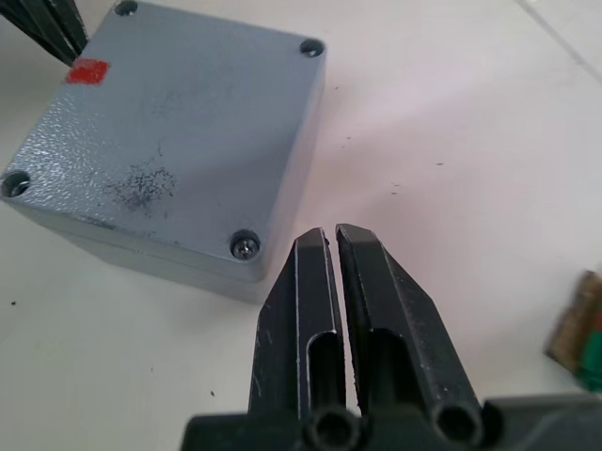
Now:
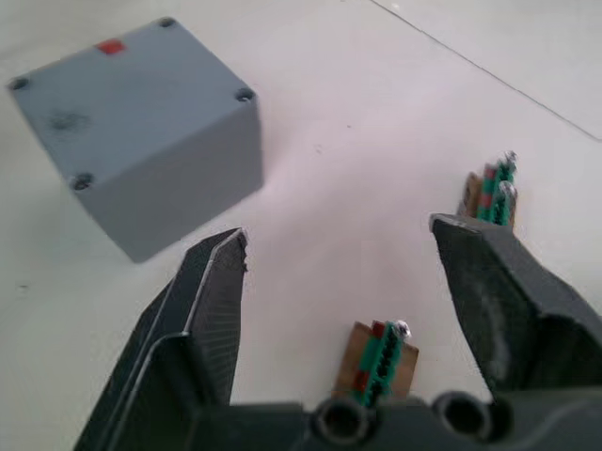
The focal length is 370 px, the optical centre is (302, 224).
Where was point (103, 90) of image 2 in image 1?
[140, 88]
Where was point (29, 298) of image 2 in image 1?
[28, 310]
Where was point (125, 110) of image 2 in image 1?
[161, 125]
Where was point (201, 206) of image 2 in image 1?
hidden
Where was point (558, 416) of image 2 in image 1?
on the gripper
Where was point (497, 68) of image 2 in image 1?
out of view
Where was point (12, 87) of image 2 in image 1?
moved
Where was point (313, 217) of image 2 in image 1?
hidden
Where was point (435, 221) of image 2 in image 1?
on the gripper
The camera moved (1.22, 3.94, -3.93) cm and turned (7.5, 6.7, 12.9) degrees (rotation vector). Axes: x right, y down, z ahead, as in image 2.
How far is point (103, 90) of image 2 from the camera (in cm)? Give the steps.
In image 1: (140, 88)
Lens distortion: small
With the camera's turn undone = (140, 88) rotated by (-7.5, -6.7, -12.9) degrees = (70, 179)
Parallax in y = 179 − 90 = 89 px
Pixels from centre = 179 − 224 = -45 px
Depth = (focal length × move down − pixels from centre × move ahead) / parallax = (370 × 3.94 − (-45) × (-3.93)) / 89 = (1457.8 − 176.85) / 89 = 1280.95 / 89 = 14.4 cm
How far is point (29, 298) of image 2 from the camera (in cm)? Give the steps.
In image 1: (28, 310)
Lens distortion: small
With the camera's turn undone = (28, 310) rotated by (-7.5, -6.7, -12.9) degrees = (-26, 450)
Parallax in y = 450 − 298 = 152 px
Pixels from centre = 450 − 224 = 226 px
Depth = (focal length × move down − pixels from centre × move ahead) / parallax = (370 × 3.94 − 226 × (-3.93)) / 152 = (1457.8 − (-888.18)) / 152 = 2345.98 / 152 = 15.4 cm
